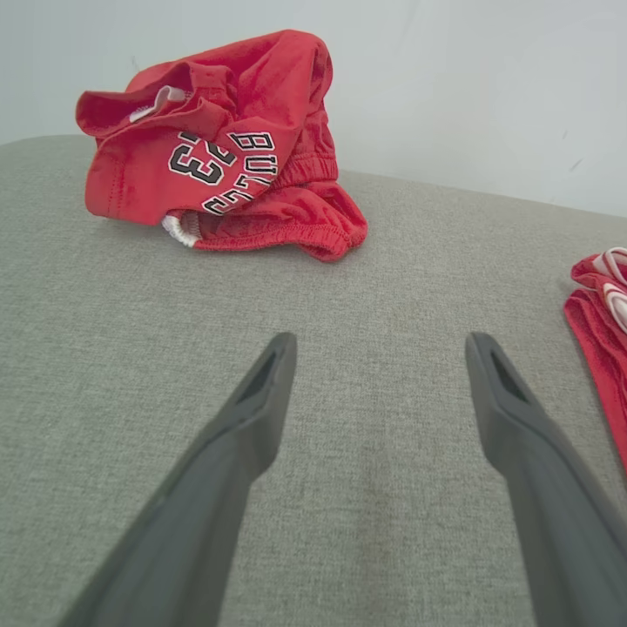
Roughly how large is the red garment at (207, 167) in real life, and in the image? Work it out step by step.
Actual size ≈ 14.5 cm
Opposite edges: (85, 195), (332, 140)
Size in the image = √((332 - 85)² + (195 - 140)²) = 253 px
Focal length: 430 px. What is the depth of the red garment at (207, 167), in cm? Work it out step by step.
Distance from the camera = focal length × actual size / size in the image = 430 × 14.5 / 253 = 24.6 cm
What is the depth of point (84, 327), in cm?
19.2
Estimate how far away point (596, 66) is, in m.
0.50
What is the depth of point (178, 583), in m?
0.06
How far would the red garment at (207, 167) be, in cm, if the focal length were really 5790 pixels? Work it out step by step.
Distance from the camera = focal length × actual size / size in the image = 5790 × 14.5 / 253 = 331.8 cm
